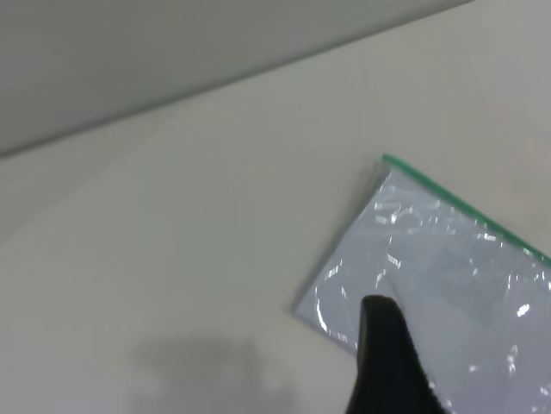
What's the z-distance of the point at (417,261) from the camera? Somewhere near 25.2 inches.
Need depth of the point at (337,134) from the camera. Estimated at 26.5 inches.
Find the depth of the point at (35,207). I'd say 24.3 inches.
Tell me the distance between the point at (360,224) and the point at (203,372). 9.9 inches or so.
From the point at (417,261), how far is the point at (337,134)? About 7.3 inches.
